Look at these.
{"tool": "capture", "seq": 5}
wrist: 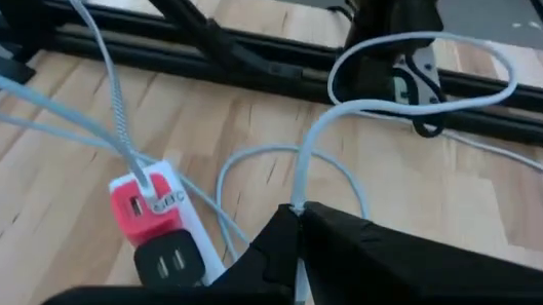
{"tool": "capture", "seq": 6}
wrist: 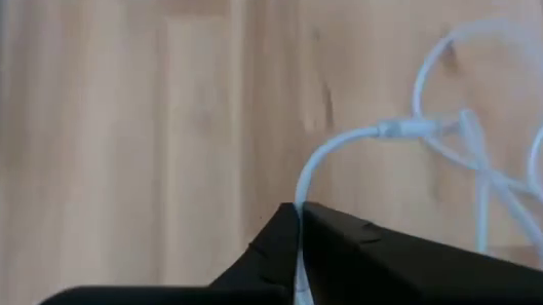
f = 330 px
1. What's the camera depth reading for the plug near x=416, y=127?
Approximately 17.7cm
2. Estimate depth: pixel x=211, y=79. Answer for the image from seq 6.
Approximately 19.6cm
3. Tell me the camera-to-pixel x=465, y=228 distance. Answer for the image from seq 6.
Approximately 16.7cm
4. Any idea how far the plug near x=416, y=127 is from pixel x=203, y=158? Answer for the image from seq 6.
Approximately 11.6cm
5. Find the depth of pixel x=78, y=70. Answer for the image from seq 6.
Approximately 20.9cm
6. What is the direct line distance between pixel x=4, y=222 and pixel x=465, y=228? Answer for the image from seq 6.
Approximately 26.5cm
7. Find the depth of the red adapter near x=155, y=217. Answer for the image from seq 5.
Approximately 18.3cm
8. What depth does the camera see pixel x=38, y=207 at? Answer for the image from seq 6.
Approximately 19.8cm
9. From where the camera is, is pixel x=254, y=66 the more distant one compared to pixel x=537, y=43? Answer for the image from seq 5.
No
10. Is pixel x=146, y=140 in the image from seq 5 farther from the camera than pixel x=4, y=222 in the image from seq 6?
Yes
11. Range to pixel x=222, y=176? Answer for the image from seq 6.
Approximately 18.6cm
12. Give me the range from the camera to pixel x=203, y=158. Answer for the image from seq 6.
Approximately 18.9cm
